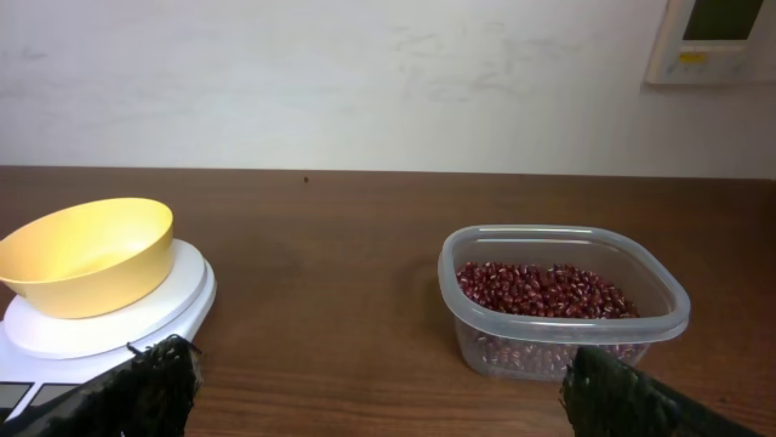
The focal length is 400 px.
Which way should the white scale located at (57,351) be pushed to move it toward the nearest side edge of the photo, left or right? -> left
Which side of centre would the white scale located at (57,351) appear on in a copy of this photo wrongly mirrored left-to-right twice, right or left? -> left
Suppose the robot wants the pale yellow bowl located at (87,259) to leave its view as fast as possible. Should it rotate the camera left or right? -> right
